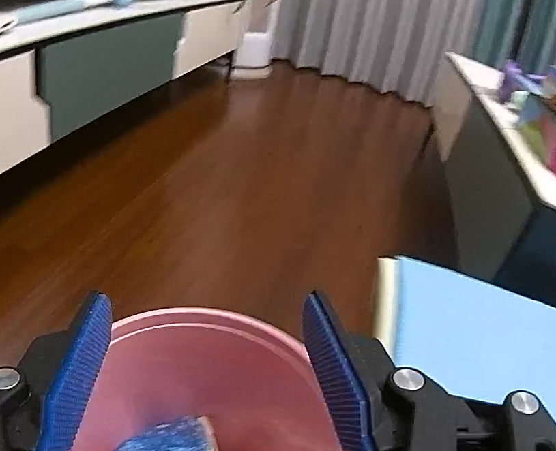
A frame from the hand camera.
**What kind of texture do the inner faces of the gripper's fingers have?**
They are covered in fine ridges.

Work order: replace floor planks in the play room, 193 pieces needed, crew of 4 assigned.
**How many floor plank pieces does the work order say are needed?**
The work order says 193 pieces are needed.

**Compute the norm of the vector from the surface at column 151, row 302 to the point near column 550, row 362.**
About 64.2 centimeters apart.

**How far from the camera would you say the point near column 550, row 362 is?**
37.3 centimeters or so.

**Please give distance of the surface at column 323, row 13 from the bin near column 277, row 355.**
211.5 centimeters or so.

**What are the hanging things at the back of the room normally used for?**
They look like curtains, which are normally used to cover a window and block light or give privacy.

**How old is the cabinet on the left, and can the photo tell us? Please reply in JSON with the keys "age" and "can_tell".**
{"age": null, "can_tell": false}

